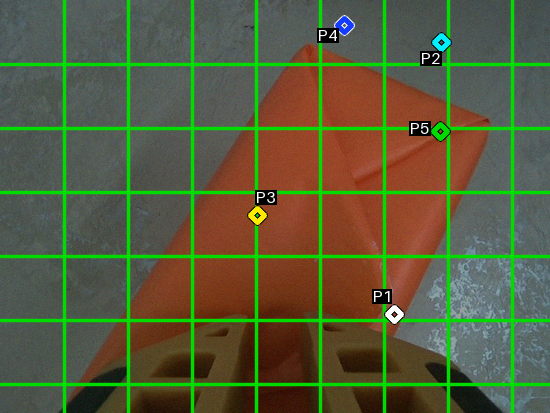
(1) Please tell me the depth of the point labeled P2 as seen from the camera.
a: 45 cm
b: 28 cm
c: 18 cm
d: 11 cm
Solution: b
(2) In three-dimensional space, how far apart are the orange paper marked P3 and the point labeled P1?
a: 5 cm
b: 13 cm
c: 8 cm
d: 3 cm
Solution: a
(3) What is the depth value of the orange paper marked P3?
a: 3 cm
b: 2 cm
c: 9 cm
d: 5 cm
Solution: c
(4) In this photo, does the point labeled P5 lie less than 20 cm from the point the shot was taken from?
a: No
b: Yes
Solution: b
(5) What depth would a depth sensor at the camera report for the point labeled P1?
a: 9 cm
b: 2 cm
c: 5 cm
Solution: a
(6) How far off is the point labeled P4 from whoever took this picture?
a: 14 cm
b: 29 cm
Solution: b
